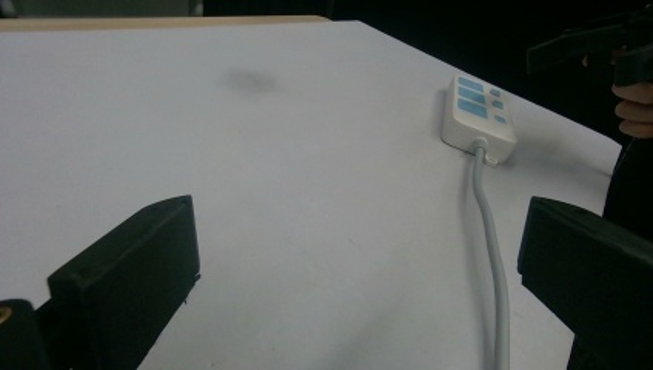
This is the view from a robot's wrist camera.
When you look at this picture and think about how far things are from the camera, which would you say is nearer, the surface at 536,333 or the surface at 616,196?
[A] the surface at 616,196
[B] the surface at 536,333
B
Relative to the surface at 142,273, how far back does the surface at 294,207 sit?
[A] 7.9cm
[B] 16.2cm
B
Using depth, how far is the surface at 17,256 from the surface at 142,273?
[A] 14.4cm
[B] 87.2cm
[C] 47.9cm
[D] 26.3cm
A
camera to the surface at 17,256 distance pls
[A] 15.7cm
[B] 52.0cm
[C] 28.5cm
A
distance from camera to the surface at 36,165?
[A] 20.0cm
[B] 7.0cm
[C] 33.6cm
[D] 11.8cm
A
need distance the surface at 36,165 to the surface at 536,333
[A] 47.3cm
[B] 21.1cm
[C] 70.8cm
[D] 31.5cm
D
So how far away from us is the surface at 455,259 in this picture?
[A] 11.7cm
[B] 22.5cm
B
